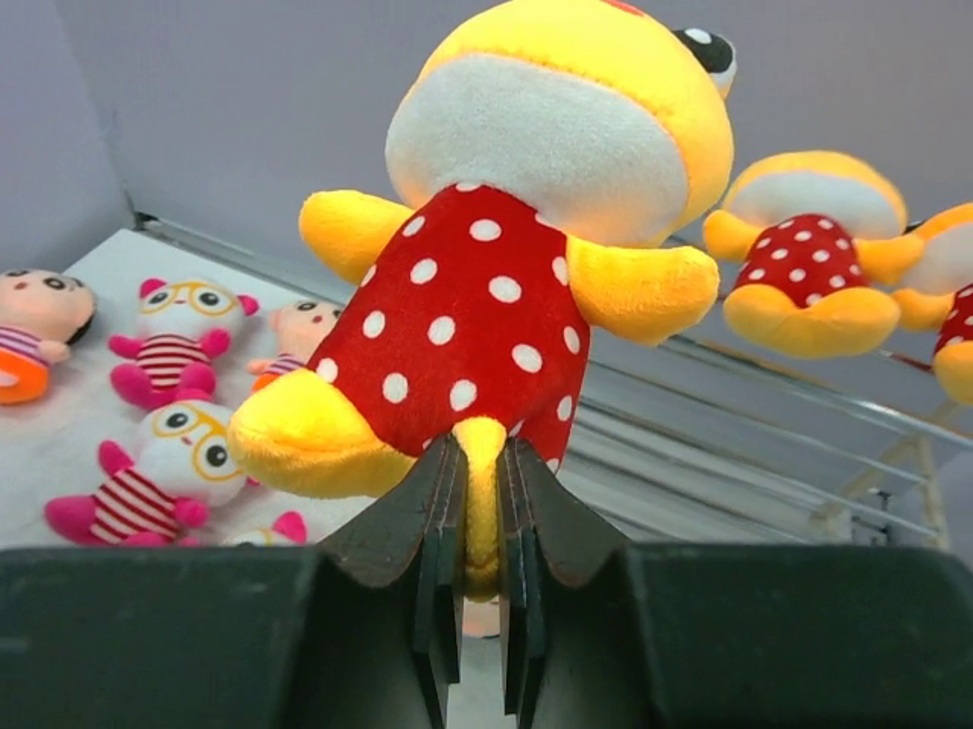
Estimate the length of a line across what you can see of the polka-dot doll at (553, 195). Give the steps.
Physical span ≈ 16.0 cm
Edge pixels: (325, 496), (677, 32)
Apparent span = √((677 − 325)² + (496 − 32)²) = 582 px
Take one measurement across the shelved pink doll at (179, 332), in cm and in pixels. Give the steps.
Physical span ≈ 17.3 cm
Edge pixels: (139, 406), (207, 281)
Apparent span = √((207 − 139)² + (406 − 281)²) = 142 px
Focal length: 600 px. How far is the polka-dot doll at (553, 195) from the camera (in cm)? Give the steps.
Depth = focal length × physical span / apparent span = 600 × 16.0 / 582 = 16.5 cm
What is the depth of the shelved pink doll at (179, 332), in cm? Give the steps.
Depth = focal length × physical span / apparent span = 600 × 17.3 / 142 = 73.1 cm
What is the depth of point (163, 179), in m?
0.87
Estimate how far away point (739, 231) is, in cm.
42.0
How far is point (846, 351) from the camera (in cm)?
35.8
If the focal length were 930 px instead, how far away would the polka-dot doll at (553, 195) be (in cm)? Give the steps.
Depth = focal length × physical span / apparent span = 930 × 16.0 / 582 = 25.6 cm
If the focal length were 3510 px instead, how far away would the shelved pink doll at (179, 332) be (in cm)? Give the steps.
Depth = focal length × physical span / apparent span = 3510 × 17.3 / 142 = 427.6 cm
